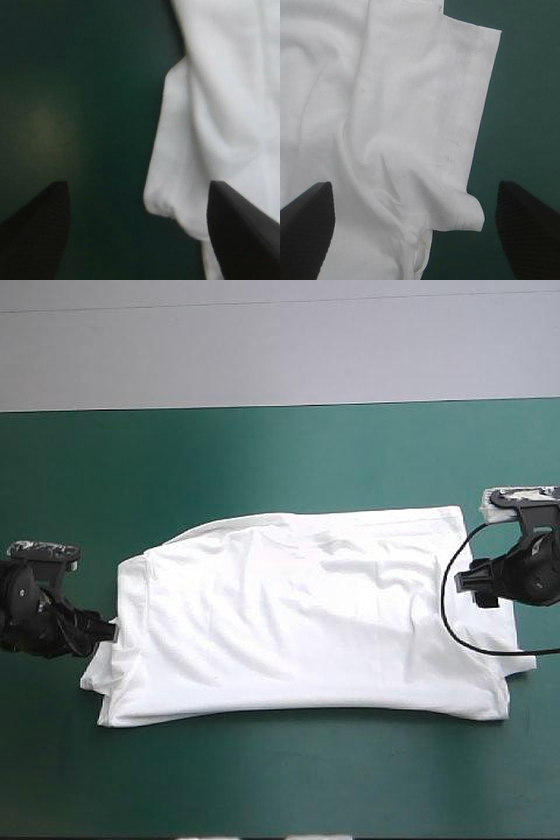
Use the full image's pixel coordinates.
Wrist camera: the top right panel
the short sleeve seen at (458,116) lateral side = right
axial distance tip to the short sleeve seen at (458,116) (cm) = 13.6
